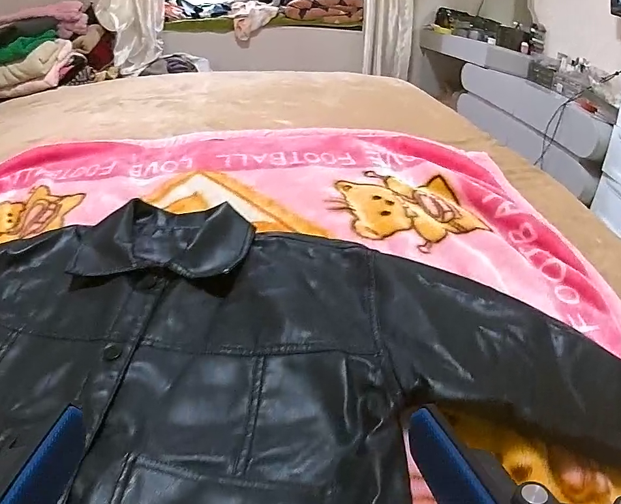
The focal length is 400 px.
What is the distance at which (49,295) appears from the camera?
35.1cm

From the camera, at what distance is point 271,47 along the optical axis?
2.62m

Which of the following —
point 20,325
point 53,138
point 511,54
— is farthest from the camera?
point 511,54

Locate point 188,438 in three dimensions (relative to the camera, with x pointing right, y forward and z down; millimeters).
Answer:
(-81, 242, 127)

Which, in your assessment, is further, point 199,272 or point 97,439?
point 199,272

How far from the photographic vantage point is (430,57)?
2.68m

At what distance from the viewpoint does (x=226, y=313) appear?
35.2 cm

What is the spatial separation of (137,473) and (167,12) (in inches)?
120.67

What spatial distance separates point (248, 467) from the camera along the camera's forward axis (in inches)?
8.98

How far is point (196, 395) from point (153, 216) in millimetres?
277

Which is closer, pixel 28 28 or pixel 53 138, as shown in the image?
pixel 53 138

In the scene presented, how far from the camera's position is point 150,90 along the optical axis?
50.90 inches

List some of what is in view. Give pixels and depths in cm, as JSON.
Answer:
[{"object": "jacket", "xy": [225, 391], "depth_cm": 28.1}]

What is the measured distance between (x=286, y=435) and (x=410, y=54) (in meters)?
2.92

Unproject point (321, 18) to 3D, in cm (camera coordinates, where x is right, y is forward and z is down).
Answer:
(13.8, 253.1, -167.8)

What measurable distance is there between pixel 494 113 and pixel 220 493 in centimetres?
212.9

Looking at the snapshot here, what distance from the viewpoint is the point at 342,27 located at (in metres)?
2.58

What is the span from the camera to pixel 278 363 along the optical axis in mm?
302
